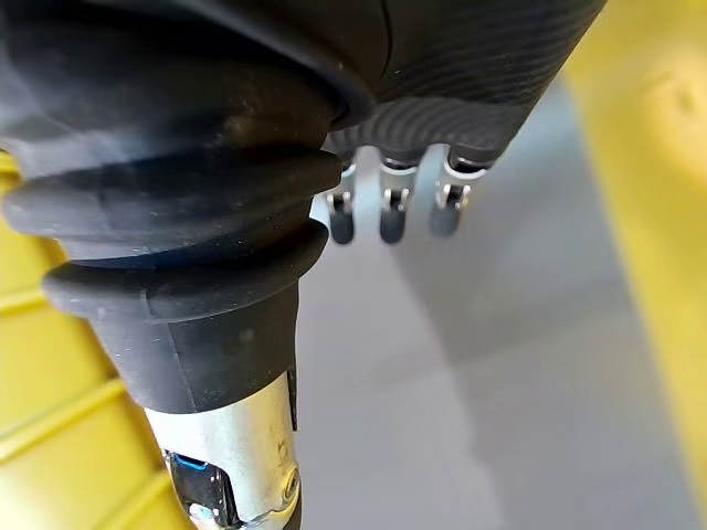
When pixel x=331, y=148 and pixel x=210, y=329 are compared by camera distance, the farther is pixel x=331, y=148.
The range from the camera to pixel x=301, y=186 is 6cm.
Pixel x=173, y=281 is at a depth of 6cm.
